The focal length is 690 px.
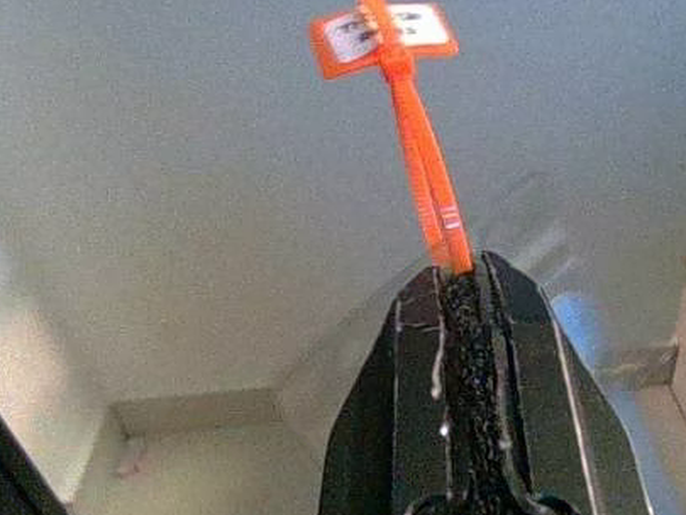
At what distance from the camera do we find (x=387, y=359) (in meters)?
0.084

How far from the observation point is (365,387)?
82mm

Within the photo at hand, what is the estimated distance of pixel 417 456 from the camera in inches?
2.79

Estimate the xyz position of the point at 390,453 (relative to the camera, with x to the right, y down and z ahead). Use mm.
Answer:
(5, 20, 72)

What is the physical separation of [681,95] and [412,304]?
80.1cm

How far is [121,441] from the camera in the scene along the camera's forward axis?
112.1 centimetres

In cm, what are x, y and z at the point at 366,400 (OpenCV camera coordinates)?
(0.3, 1.6, 8.0)

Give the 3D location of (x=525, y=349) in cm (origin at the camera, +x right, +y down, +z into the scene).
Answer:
(2.1, 1.1, 7.9)

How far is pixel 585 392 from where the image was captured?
3.08 inches

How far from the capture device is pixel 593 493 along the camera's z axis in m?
0.066

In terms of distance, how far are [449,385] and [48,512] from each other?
0.989 meters

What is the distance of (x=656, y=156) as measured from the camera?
2.632ft

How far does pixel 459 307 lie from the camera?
0.089 m

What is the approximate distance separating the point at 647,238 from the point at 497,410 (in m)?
0.870

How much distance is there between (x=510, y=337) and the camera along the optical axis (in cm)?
8.1
